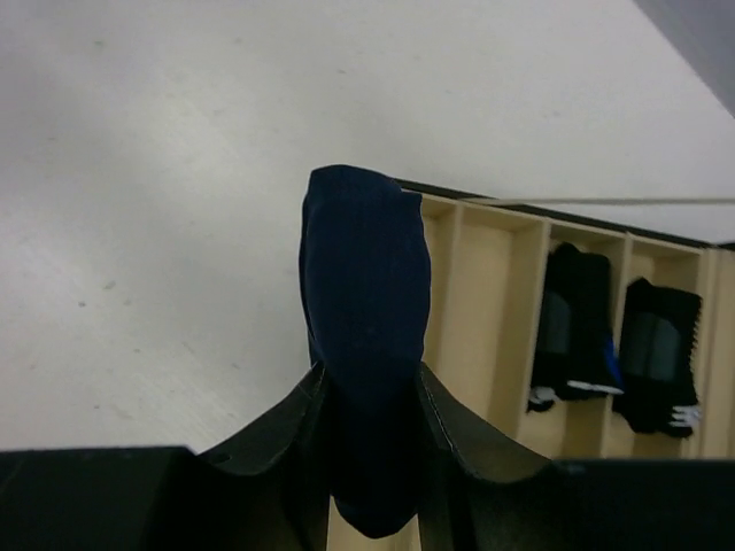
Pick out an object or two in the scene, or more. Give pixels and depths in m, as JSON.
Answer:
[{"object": "underwear", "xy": [365, 311], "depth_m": 0.120}]

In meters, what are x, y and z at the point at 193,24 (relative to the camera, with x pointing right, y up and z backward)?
(-0.124, 0.175, -0.303)

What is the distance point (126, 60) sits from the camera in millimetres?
294

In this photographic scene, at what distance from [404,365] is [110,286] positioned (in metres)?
0.243

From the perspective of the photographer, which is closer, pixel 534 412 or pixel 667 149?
pixel 534 412

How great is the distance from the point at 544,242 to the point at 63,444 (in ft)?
1.070

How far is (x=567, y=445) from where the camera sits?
0.319m

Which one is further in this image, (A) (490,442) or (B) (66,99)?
(B) (66,99)

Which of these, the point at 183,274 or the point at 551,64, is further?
the point at 551,64

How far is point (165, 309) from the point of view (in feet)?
0.957

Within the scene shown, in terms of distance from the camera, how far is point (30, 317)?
27.8 cm

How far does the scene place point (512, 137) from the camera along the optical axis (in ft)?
1.106

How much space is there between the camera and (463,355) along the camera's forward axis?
1.013 feet

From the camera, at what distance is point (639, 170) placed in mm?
353

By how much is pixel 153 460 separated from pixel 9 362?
32.2 centimetres

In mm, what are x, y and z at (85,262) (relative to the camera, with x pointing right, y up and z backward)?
(-185, 13, -285)

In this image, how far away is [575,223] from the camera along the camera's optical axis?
291 millimetres

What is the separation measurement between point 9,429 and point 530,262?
341 millimetres
